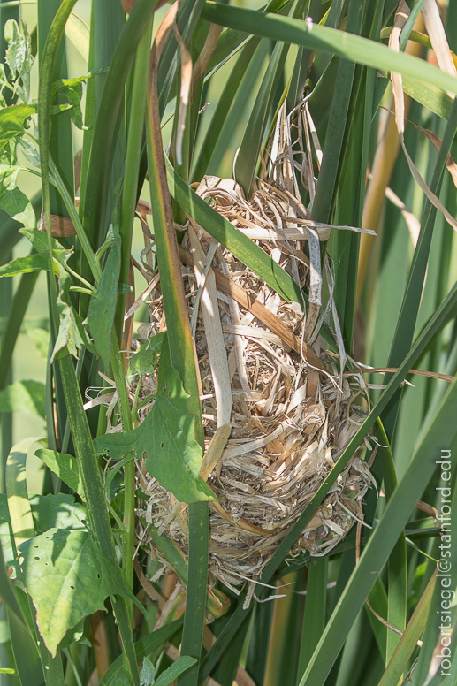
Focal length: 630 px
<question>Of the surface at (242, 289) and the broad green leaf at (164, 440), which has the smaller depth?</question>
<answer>the broad green leaf at (164, 440)</answer>
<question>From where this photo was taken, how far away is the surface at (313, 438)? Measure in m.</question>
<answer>0.329 m</answer>
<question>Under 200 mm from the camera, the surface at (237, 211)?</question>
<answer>no</answer>
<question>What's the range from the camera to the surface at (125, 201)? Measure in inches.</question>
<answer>10.9 in</answer>
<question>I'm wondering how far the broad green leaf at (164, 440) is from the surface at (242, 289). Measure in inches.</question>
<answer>3.5 in</answer>
